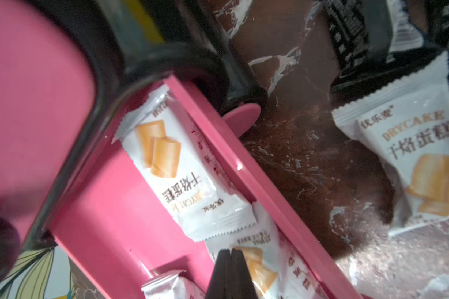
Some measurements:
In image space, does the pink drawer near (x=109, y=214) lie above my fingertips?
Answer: Yes.
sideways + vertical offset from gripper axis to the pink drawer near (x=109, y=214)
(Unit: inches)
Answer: Move 4.3 in to the left and 1.2 in down.
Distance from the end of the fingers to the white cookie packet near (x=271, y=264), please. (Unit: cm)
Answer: I estimate 2.2 cm.
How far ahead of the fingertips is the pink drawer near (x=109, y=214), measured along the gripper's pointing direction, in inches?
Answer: About 2.4 in, forward only.
